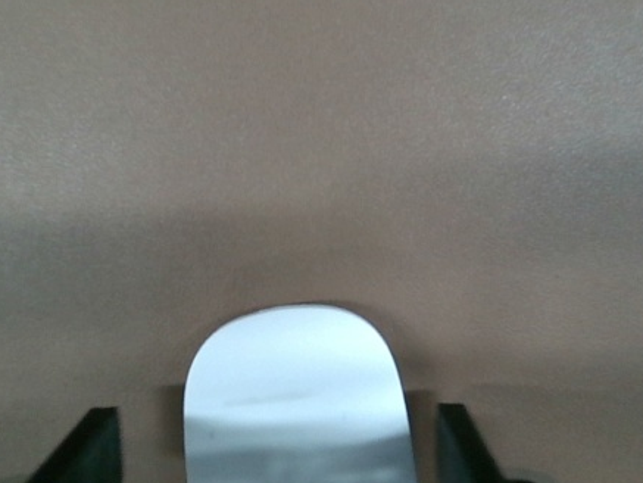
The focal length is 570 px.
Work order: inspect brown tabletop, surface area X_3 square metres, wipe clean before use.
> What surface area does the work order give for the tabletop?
X_3 square metres
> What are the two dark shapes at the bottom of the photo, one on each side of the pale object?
The gripper's fingertips
> The mouse seen at (300,435) from pixel (227,420), distance?
2.0 cm
> What depth would a depth sensor at the camera report for pixel (58,75)?
15.1 cm
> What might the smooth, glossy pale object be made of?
Probably glossy plastic
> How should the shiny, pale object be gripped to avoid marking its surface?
Gently, by its sides
